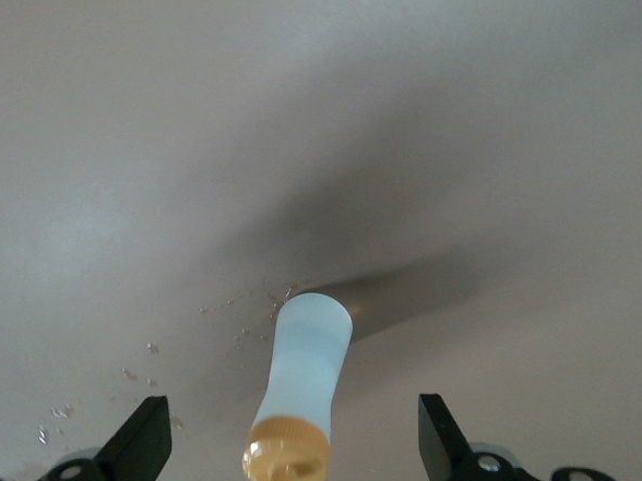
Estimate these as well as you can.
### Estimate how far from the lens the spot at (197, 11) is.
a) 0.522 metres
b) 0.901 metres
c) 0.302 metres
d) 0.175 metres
c)

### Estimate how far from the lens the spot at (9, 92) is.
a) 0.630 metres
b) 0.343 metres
b)

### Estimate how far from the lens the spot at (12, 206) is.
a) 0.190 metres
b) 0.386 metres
b)

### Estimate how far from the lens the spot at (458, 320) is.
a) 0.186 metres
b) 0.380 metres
b)

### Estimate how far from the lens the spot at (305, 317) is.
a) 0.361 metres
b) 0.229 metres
a)

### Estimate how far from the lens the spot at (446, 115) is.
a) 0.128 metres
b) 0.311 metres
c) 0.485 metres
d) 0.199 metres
b)

